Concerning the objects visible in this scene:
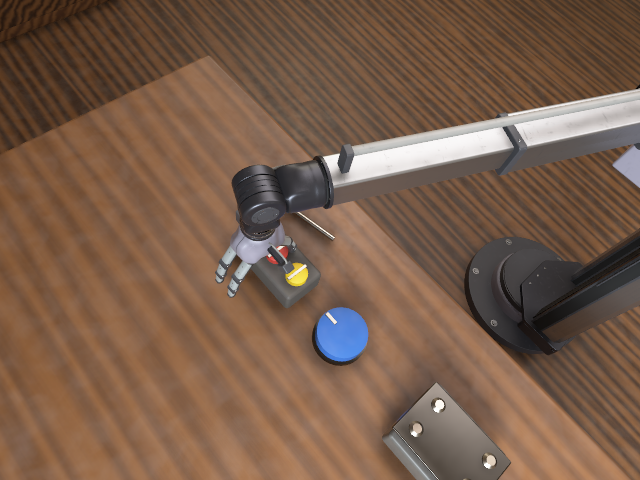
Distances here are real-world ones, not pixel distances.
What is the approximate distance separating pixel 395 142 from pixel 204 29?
79.52 inches

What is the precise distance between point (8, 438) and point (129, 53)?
1910mm

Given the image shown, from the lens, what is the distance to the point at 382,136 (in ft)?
7.379

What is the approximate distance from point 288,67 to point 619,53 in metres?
1.894

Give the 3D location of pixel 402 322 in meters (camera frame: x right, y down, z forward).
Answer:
(0.170, 0.170, 1.012)

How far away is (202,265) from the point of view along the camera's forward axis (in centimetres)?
100.9

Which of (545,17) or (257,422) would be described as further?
(545,17)

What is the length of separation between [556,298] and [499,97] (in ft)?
3.757

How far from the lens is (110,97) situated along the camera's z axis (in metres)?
2.138

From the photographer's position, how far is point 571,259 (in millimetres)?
2083

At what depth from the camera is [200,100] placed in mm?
1205

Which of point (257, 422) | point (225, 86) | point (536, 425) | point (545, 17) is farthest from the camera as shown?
point (545, 17)

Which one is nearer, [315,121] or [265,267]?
[265,267]

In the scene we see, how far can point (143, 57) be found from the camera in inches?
89.31

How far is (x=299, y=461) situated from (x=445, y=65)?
2206mm

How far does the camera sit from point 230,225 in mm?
1060

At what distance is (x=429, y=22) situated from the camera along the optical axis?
2.661 metres

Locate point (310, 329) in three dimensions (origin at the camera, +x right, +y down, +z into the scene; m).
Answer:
(-0.019, 0.178, 0.979)

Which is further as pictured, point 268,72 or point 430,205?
point 268,72

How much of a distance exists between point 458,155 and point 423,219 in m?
1.307

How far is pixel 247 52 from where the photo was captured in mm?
2373

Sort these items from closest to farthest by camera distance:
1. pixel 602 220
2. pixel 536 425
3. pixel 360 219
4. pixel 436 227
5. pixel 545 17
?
1. pixel 536 425
2. pixel 360 219
3. pixel 436 227
4. pixel 602 220
5. pixel 545 17

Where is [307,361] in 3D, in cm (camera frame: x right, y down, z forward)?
(-2.4, 23.5, 94.9)
